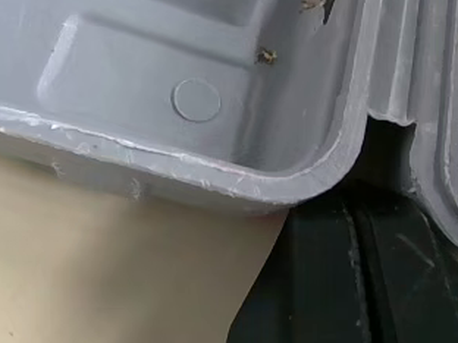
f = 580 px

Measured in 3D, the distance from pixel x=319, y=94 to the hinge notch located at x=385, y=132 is 1.2 centimeters.
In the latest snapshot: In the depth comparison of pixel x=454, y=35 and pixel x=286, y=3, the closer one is pixel x=454, y=35.
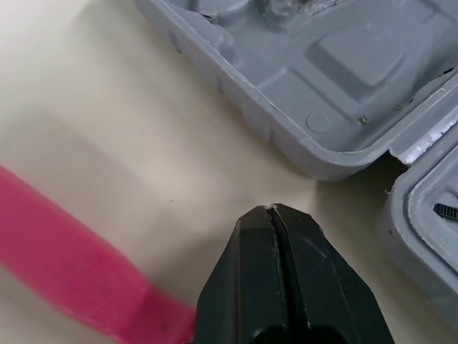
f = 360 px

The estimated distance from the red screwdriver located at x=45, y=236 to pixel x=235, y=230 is 4.9 centimeters.
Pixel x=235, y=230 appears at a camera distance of 7.7 centimeters.
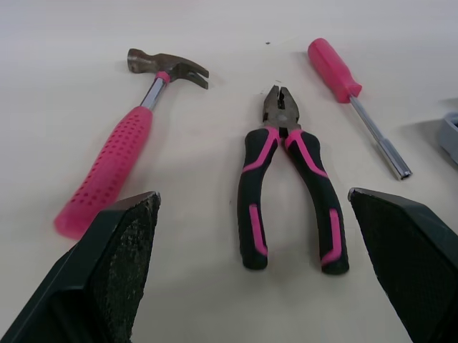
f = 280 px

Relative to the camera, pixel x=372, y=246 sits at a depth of 8.9 centimeters.
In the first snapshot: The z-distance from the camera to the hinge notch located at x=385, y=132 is 8.5 centimeters.
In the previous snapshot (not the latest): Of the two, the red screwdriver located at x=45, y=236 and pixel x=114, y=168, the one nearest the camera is the red screwdriver located at x=45, y=236.
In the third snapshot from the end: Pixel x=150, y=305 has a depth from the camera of 9.5 centimeters.
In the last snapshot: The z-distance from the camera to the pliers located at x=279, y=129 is 19.8 centimeters.
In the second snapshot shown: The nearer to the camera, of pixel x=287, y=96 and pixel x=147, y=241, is pixel x=147, y=241.
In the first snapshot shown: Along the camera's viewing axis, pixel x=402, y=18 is 8.8 centimeters out.
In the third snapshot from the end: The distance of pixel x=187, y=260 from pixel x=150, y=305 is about 0.9 centimeters.
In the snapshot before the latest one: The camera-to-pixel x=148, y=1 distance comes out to 12.2 centimeters.
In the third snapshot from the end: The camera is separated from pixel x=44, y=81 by 10.0 centimeters.
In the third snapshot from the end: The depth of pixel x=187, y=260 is 9.7 centimeters.
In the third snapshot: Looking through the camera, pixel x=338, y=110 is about 24.3 centimeters away.
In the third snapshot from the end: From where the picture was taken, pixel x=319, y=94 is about 8.7 centimeters away.
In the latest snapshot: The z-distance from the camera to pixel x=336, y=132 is 22.4 centimeters.
